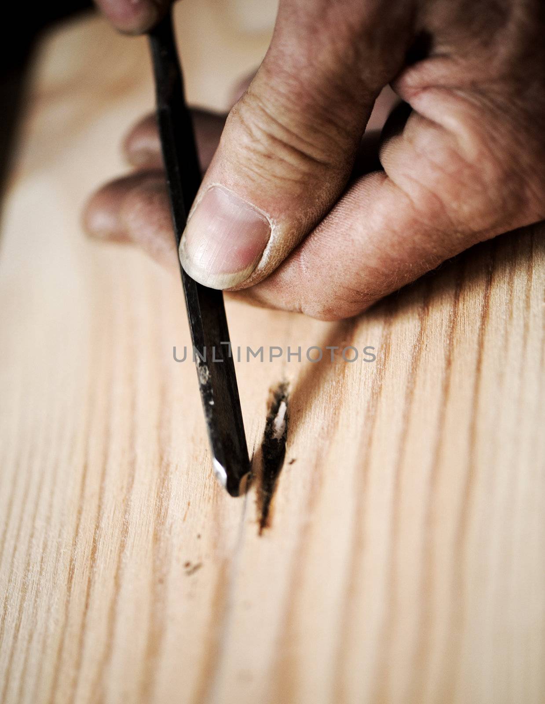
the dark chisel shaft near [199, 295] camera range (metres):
0.15
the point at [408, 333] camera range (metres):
0.15
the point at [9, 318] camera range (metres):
0.21
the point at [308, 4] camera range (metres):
0.13
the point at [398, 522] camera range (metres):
0.13
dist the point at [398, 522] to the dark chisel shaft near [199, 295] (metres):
0.06
